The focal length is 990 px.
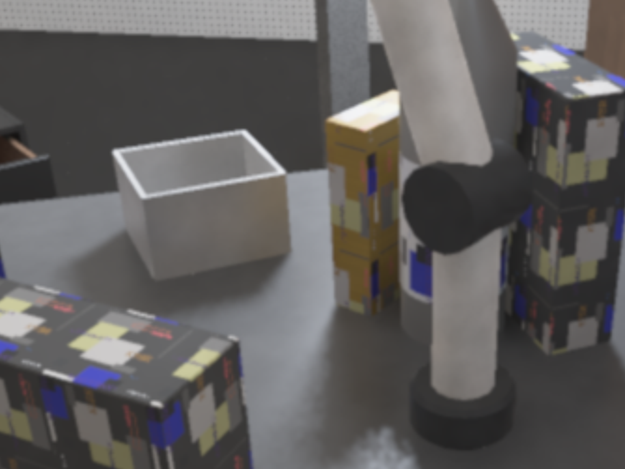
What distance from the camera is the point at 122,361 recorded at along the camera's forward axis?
41.2 centimetres

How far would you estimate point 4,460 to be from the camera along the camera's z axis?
0.45 meters

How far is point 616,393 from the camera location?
72.6cm

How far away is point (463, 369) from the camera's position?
0.66 m

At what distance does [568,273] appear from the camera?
748 millimetres

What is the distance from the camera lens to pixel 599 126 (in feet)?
2.30

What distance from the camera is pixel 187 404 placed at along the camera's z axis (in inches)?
15.67

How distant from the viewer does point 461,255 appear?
24.62 inches

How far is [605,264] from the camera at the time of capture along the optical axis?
2.477ft
